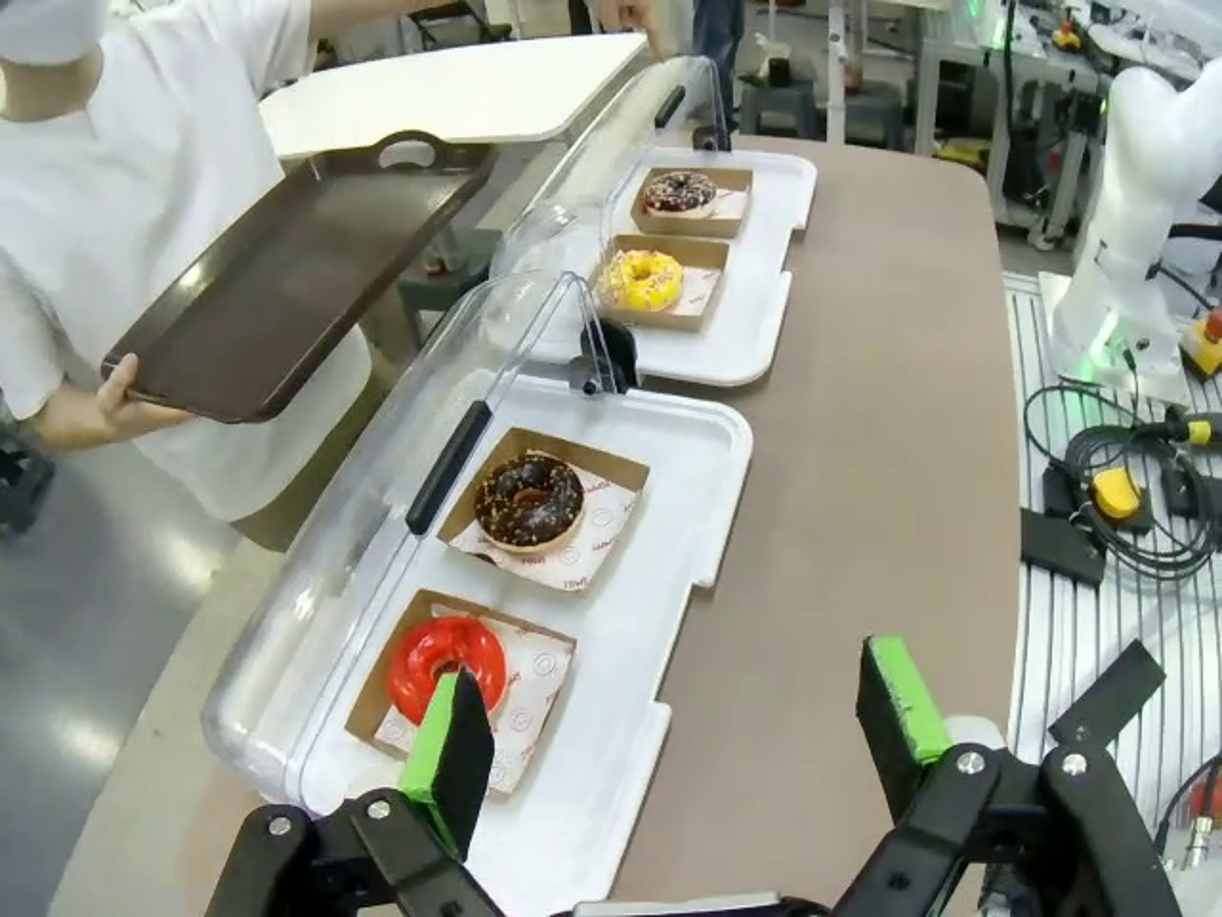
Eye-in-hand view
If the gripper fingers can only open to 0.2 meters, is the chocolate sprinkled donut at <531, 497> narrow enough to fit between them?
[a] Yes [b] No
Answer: [a]
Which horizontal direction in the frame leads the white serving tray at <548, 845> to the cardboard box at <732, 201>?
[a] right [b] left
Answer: [a]
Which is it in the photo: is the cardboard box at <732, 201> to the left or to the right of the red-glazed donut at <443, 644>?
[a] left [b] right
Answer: [b]
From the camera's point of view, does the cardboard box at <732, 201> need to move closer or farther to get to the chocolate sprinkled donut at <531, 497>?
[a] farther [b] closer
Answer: [b]
